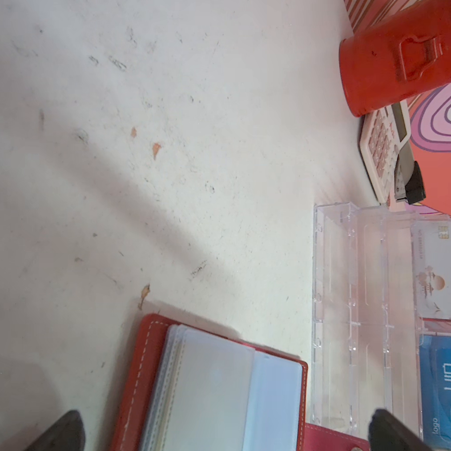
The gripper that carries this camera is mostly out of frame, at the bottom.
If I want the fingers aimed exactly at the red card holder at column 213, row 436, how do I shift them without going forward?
0.5 cm left and 4.5 cm down.

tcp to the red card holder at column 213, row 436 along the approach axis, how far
2.9 cm forward.

